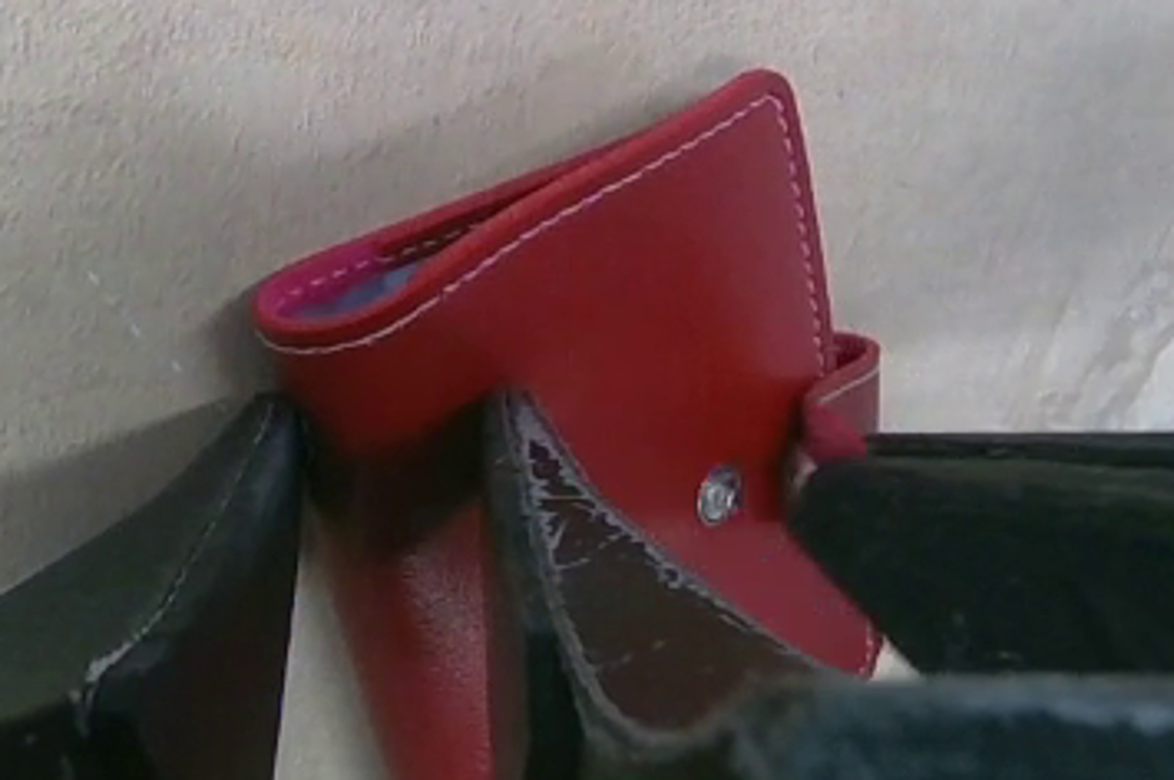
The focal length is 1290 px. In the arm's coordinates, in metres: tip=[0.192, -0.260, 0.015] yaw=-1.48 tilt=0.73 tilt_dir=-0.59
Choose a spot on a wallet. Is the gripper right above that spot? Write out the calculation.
Wallet: at (636, 289)
Going straight down, the gripper lands at: (388, 419)
Offset right in the picture ≈ 0.029 m
Offset up in the picture ≈ 0.012 m
Picture right, in the arm's axes = (cos(yaw), sin(yaw)) = (cos(-1.48), sin(-1.48)) = (0.091, -0.996)
Picture up, in the arm's axes = (-sin(yaw), cos(yaw)) = (0.996, 0.091)
Move = offset right × picture right + offset up × picture up = 0.029 × (0.091, -0.996) + 0.012 × (0.996, 0.091) = (0.015, -0.028) m
New position = tip + move = (0.192, -0.260) + (0.015, -0.028) = (0.207, -0.288) m
Length of the move = √(0.015² + (-0.028)²) = 0.032 m
Lined up (within 0.02 m)? 0.032 ≥ 0.02, so no
